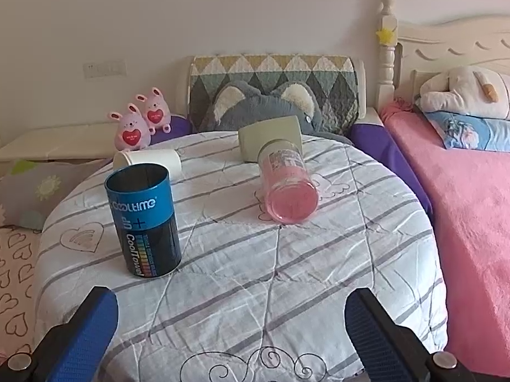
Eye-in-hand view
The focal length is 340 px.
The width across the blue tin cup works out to 6.1 cm.
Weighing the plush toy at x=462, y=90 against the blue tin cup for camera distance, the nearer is the blue tin cup.
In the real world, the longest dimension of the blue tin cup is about 12.0 cm.
